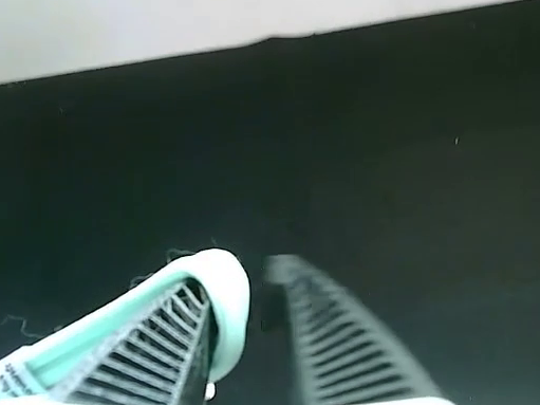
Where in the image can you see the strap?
(224, 302)

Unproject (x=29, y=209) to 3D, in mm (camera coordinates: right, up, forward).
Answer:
(-223, -7, 442)

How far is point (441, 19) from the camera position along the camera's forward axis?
1.687 ft

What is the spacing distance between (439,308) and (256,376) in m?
0.149

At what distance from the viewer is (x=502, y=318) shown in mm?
371

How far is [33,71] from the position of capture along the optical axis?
0.492 metres

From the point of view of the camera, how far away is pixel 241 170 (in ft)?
1.453

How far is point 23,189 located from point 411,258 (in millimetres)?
359

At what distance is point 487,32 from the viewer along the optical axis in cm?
50.1

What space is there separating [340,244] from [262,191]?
84 millimetres

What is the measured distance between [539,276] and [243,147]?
27.0cm

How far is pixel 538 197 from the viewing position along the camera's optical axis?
1.363 ft

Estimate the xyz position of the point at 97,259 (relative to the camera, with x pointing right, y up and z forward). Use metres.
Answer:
(-0.149, -0.049, 0.413)

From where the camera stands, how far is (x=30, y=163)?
0.466 m

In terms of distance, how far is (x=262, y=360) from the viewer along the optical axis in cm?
36.5
